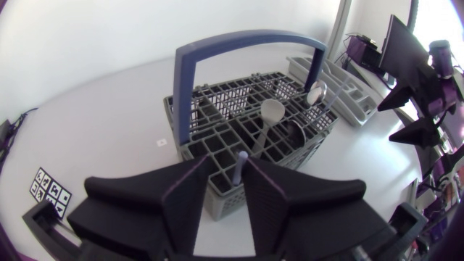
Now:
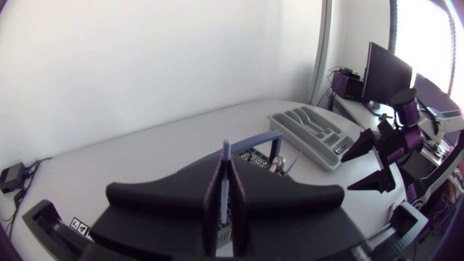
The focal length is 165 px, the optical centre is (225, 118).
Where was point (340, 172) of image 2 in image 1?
[366, 130]
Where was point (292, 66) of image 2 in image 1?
[310, 20]
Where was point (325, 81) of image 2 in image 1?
[341, 43]
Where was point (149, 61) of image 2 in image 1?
out of view
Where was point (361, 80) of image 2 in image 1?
[379, 50]
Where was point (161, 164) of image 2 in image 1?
[157, 98]
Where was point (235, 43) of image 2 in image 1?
out of view
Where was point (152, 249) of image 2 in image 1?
on the gripper
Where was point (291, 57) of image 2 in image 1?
[309, 10]
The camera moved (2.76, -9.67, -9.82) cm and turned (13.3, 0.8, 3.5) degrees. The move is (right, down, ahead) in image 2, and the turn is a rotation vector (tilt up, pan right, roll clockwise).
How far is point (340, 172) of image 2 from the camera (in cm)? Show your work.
Same point in image 1: (366, 130)
Lens distortion: too large to triangulate
Estimated depth ≈ 46.3 cm
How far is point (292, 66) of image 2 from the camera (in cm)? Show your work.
Same point in image 1: (310, 20)
Lens distortion: too large to triangulate
Estimated depth ≈ 108.5 cm
